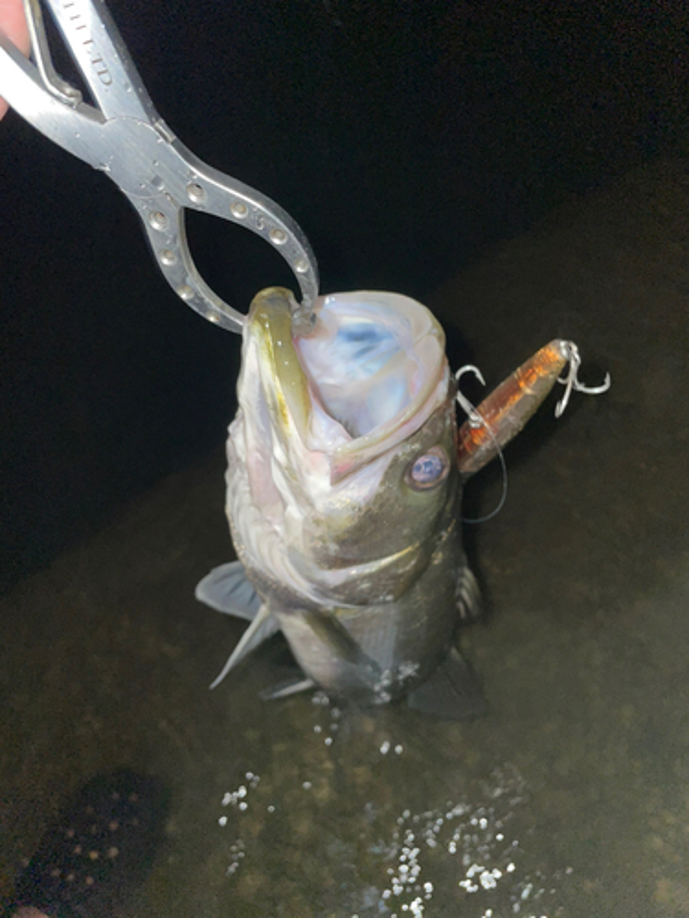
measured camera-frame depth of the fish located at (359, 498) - 30.0 cm
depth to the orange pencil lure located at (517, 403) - 36.5 cm
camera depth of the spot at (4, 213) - 33.5 cm
